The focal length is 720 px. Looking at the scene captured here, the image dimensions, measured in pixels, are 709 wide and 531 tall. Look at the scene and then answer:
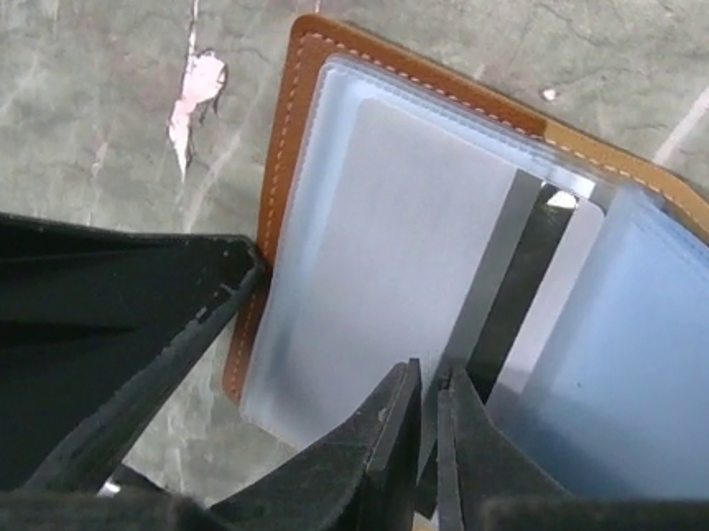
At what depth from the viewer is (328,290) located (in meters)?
0.17

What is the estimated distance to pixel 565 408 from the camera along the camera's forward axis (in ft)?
0.43

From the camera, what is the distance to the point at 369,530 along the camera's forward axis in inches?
2.90

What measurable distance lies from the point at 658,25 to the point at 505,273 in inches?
2.05

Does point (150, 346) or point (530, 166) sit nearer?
point (530, 166)

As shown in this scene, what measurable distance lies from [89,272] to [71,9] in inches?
3.39

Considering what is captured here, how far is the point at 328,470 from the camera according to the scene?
89 mm

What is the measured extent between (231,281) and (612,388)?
0.09 meters

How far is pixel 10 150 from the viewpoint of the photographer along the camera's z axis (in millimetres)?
236

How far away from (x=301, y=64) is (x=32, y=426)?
3.54 inches

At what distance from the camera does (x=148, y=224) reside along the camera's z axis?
0.677 feet

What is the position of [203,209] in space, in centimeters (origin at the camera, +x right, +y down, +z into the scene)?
(-3.8, -1.4, 19.2)

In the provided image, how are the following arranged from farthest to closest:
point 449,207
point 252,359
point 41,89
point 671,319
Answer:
point 41,89
point 252,359
point 449,207
point 671,319

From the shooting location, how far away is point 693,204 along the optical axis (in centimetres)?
11.9

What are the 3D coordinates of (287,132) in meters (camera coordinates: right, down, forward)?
(-0.015, -0.030, 0.166)

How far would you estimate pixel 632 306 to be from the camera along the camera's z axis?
121 millimetres

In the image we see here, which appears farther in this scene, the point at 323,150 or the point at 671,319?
the point at 323,150

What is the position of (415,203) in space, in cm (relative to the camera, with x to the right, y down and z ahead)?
(1.3, -1.3, 14.7)

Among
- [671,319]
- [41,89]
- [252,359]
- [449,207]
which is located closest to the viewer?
[671,319]

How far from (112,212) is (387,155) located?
0.10 metres

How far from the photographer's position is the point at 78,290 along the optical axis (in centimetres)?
15.4

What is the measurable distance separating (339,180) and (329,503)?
3.60 inches
